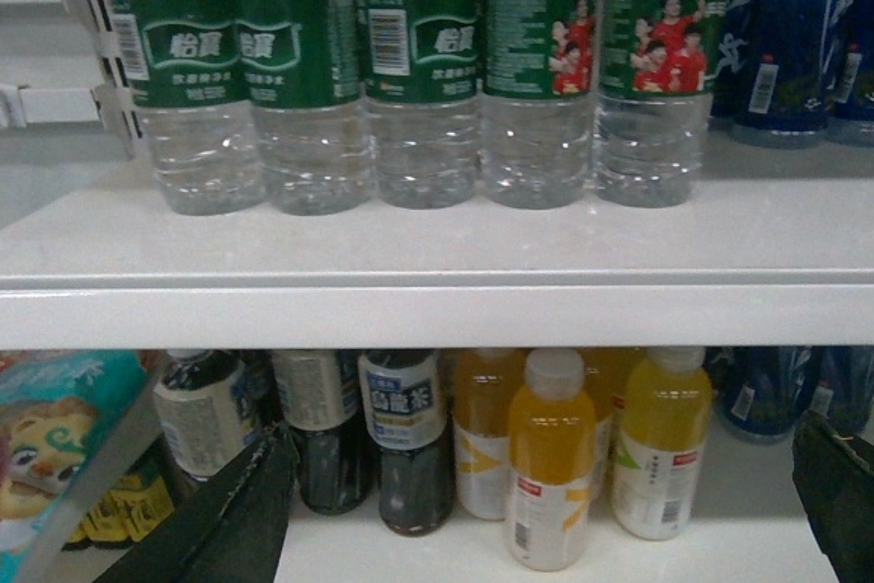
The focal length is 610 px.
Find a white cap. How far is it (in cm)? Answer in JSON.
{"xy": [554, 369], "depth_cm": 41.0}
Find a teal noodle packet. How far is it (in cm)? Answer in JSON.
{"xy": [58, 402], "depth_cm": 51.2}
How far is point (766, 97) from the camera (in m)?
0.456
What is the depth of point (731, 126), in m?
0.504
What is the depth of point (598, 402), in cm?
48.5
